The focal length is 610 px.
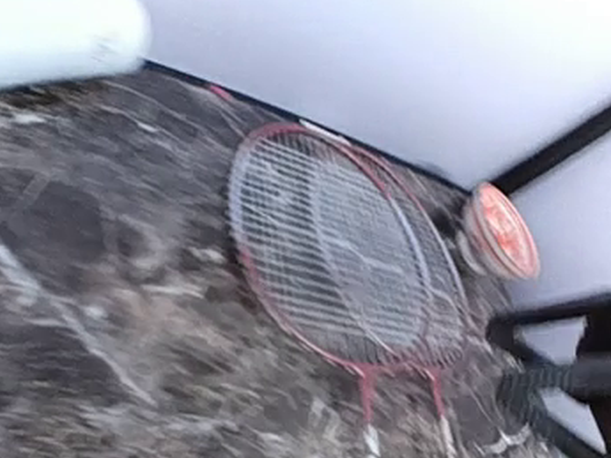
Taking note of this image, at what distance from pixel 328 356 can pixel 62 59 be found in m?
0.280

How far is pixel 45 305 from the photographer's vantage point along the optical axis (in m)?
0.310

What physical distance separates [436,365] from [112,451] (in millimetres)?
335

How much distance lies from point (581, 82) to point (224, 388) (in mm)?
582

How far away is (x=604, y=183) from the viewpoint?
753 mm

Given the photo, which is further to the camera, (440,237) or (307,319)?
(440,237)

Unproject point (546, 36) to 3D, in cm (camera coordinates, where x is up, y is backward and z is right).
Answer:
(21.0, -60.0, 25.9)

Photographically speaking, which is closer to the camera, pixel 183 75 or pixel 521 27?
pixel 183 75

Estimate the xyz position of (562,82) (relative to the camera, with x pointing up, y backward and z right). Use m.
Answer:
(0.181, -0.678, 0.309)

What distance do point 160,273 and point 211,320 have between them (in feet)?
0.150

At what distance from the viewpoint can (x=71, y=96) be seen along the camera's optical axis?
40.4 cm

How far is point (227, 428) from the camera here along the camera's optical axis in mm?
350

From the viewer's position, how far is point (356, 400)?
1.453 ft

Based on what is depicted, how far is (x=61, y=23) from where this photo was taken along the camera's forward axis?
34.8 centimetres

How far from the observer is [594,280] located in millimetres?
738

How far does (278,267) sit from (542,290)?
483 millimetres

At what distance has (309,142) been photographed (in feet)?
1.913

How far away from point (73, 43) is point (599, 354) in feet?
1.202

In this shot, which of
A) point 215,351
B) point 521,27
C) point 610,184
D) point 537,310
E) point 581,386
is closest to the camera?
point 581,386

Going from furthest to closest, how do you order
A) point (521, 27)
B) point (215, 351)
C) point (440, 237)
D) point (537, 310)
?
point (440, 237), point (521, 27), point (215, 351), point (537, 310)

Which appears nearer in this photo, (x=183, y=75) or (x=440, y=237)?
(x=183, y=75)

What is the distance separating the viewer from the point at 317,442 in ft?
1.290

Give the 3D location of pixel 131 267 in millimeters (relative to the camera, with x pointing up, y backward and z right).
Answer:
(-23, -364, -107)
